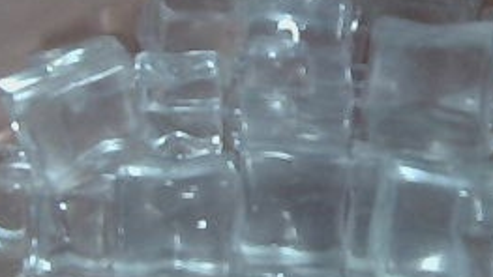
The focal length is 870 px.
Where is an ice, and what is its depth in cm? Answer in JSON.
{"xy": [433, 73], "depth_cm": 17.1}
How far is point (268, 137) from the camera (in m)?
0.175
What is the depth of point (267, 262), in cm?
17.4
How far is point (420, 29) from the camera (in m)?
0.169
